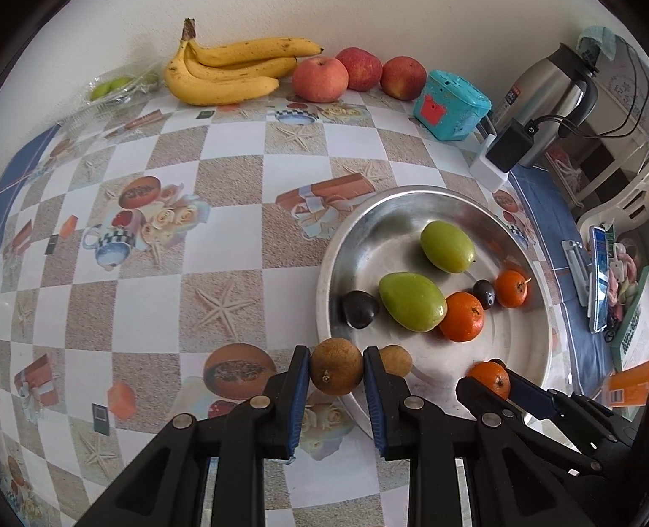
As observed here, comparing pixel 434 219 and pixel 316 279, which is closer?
pixel 316 279

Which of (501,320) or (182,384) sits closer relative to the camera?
(182,384)

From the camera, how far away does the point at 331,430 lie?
0.152 meters

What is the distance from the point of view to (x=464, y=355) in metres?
0.189

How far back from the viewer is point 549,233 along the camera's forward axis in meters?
0.287

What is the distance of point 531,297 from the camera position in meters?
0.202

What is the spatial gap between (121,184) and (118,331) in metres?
0.160

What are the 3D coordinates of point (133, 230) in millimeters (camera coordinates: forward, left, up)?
(191, 176, 34)

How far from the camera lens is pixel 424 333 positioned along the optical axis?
0.193 metres

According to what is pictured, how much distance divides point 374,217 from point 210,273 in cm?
13.5

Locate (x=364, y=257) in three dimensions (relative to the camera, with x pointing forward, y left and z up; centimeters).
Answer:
(20.5, -3.2, 0.5)

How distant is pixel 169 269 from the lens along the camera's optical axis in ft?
0.601

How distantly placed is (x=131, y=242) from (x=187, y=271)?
0.071 m

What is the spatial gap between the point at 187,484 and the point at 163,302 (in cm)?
16.0

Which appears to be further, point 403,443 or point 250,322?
point 250,322

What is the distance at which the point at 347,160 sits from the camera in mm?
256

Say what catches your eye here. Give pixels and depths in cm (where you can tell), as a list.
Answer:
- steel kettle (548,102)
- black charger (508,148): 23.9 cm
- teal box (451,106): 25.9 cm
- round brown fruit (336,366): 10.2 cm

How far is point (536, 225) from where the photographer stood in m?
0.285
